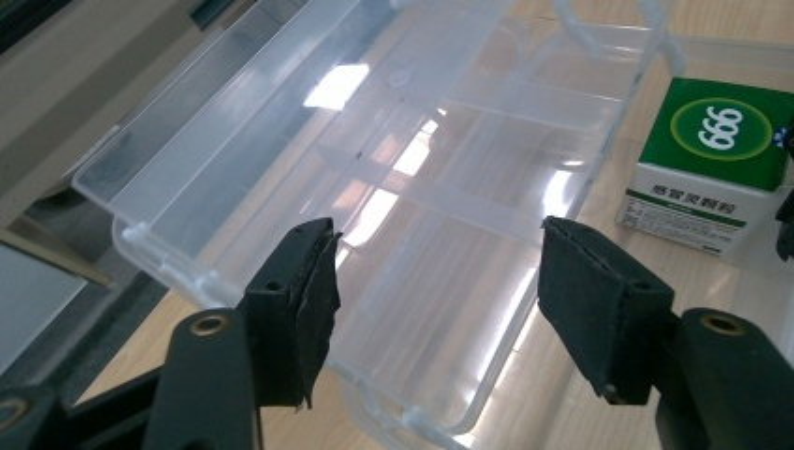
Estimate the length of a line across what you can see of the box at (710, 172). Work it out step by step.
Actual size ≈ 11.1 cm
Edges: (687, 245), (739, 84)
Size in the image = √((739 − 687)² + (245 − 84)²) = 169 px
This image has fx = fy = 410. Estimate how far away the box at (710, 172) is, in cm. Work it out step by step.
Distance from the camera = focal length × actual size ÷ size in the image = 410 × 11.1 ÷ 169 = 26.9 cm
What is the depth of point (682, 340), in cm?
6.3
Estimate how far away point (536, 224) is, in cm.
34.3
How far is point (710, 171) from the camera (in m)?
0.240
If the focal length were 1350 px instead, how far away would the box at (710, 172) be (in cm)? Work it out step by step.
Distance from the camera = focal length × actual size ÷ size in the image = 1350 × 11.1 ÷ 169 = 88.7 cm
